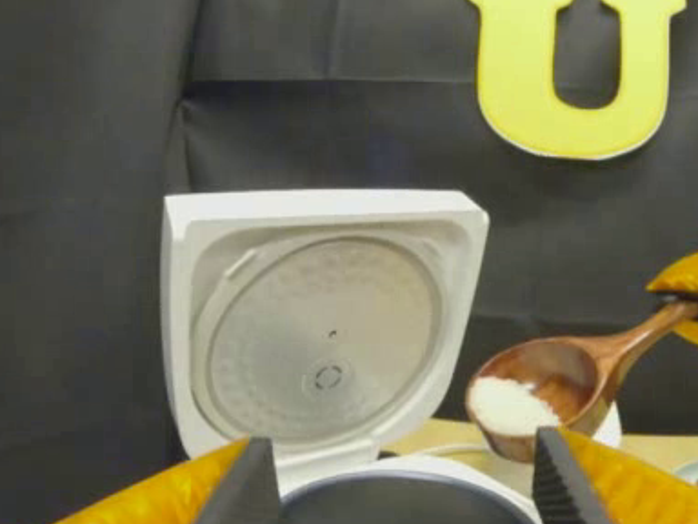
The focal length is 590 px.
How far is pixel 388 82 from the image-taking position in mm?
898

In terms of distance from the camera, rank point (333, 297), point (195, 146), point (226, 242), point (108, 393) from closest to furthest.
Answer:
point (226, 242) < point (333, 297) < point (108, 393) < point (195, 146)

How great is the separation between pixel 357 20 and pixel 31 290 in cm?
71.5

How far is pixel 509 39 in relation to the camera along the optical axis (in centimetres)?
81.7

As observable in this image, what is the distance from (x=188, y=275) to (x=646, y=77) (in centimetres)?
76.3

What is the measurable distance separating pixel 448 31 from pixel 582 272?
49.1 centimetres

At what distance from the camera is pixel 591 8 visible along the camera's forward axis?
776mm

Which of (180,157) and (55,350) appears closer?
(55,350)

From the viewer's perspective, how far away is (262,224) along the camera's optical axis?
1.127 feet

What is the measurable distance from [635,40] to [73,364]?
1.052m

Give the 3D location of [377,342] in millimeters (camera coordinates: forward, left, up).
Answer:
(470, -22, -76)

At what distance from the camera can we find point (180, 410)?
0.391 meters

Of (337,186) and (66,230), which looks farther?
(337,186)

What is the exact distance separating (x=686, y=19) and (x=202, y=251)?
834mm

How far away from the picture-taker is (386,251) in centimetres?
42.1

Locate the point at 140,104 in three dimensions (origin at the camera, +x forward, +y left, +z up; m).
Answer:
(0.898, 0.356, 0.289)

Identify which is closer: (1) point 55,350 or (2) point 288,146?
(1) point 55,350

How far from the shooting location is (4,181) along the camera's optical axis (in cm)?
70.2

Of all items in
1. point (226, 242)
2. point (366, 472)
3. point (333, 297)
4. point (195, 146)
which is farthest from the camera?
point (195, 146)

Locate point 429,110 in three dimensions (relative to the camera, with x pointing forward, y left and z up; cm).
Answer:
(88.5, -12.7, 27.3)

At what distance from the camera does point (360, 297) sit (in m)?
0.436

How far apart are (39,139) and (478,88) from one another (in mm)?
678

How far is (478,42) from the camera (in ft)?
2.761
